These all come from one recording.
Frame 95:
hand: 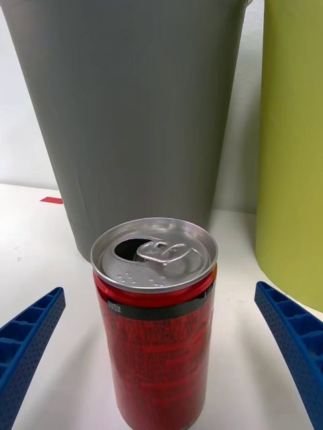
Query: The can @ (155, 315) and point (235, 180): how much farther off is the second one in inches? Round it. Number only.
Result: 11
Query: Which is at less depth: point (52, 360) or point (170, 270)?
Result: point (170, 270)
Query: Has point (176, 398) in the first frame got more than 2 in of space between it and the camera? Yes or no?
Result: Yes
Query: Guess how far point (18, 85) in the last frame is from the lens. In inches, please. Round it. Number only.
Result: 16
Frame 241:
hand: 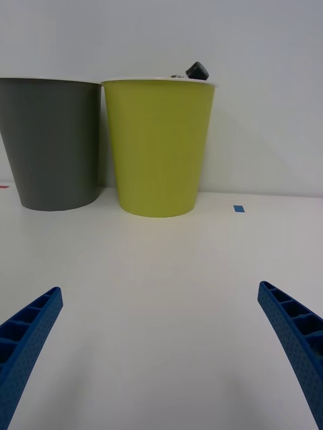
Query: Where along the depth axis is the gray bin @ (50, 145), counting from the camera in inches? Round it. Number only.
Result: 18
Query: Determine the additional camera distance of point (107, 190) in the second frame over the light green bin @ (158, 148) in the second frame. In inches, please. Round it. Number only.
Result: 8
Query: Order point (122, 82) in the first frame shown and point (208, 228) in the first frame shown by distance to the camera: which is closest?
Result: point (122, 82) in the first frame shown
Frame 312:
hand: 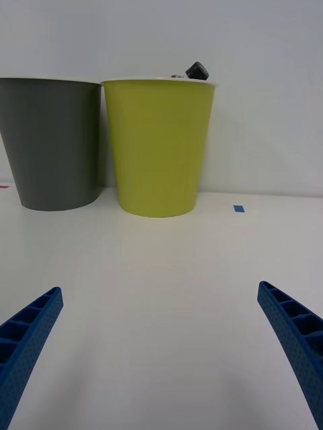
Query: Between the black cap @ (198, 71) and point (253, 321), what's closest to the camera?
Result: point (253, 321)
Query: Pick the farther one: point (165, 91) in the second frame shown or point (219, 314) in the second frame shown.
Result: point (165, 91) in the second frame shown
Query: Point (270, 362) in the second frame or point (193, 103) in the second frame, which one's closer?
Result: point (270, 362) in the second frame
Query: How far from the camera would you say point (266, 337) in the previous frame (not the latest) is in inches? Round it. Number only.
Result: 9
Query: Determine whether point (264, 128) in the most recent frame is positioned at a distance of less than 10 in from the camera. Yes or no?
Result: No
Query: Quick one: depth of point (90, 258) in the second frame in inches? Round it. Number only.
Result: 14
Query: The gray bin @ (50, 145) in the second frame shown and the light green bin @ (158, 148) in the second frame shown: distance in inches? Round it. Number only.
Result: 7
